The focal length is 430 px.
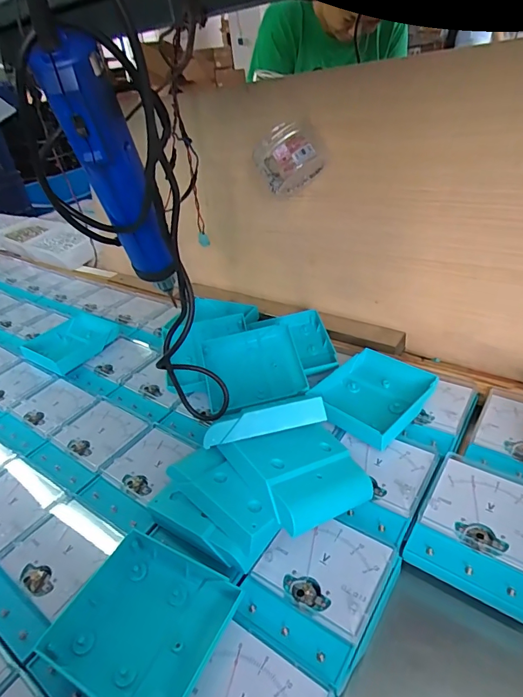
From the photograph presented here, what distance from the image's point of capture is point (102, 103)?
0.878 feet

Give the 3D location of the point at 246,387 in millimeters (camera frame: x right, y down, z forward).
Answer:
(-19, 47, 525)

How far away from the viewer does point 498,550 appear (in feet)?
1.137

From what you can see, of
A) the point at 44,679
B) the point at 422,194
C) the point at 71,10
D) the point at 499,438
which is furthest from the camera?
the point at 422,194

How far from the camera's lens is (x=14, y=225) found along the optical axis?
45.71 inches

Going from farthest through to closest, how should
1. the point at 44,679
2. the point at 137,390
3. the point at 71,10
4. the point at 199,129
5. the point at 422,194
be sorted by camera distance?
the point at 199,129 → the point at 137,390 → the point at 422,194 → the point at 44,679 → the point at 71,10

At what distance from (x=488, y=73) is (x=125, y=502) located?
555 millimetres

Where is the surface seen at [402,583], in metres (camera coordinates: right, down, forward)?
(0.119, 0.199, 0.362)

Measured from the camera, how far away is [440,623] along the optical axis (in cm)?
33.6

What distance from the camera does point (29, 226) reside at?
1.127 metres

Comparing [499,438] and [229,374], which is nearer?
[499,438]

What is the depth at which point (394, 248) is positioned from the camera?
55.2 centimetres

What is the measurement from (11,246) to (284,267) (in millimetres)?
849

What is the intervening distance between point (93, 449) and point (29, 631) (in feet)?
0.632

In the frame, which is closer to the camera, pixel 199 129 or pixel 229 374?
pixel 229 374

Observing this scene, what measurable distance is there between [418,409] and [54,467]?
0.410m

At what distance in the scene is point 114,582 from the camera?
343 millimetres

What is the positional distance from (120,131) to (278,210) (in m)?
0.359

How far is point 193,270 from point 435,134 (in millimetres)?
442

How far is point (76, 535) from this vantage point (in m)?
0.405

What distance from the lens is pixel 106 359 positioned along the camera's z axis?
2.128ft

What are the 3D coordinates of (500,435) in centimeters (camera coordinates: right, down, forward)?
(24.4, 8.9, 43.8)

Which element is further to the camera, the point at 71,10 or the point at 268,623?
the point at 268,623
